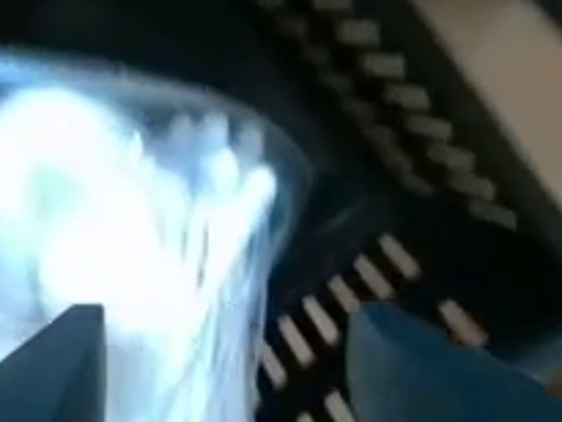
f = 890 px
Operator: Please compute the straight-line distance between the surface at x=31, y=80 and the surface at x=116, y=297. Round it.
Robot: about 3 cm
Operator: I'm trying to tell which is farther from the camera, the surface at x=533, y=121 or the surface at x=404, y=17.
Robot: the surface at x=533, y=121
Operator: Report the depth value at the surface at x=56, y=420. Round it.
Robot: about 7 cm
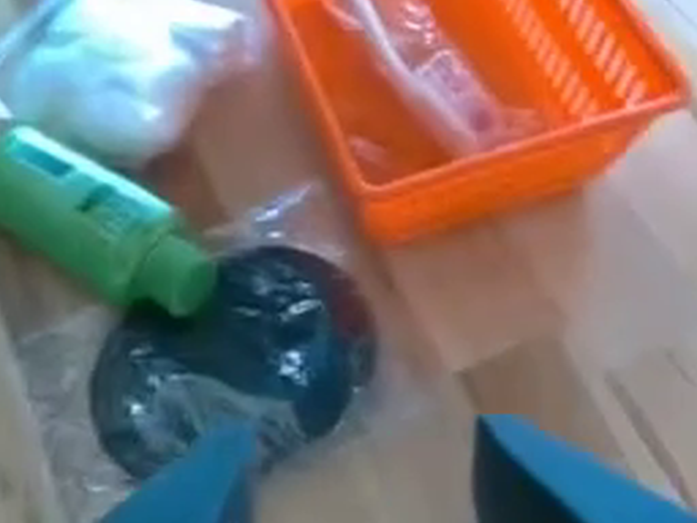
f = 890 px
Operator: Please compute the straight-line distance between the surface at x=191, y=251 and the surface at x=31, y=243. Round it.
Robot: about 6 cm
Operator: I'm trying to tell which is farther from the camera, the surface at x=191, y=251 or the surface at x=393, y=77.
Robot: the surface at x=393, y=77
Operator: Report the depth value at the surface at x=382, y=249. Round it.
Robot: about 31 cm
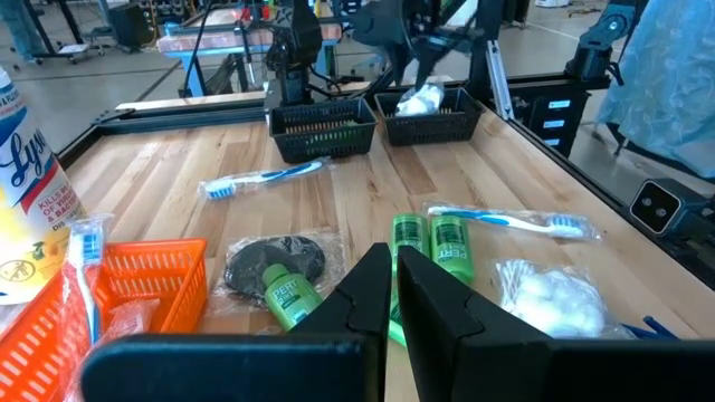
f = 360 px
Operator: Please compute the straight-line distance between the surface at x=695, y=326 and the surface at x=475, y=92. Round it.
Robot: about 53 cm
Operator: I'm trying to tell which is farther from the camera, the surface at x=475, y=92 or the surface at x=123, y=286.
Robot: the surface at x=475, y=92
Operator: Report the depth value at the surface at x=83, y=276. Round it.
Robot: about 29 cm
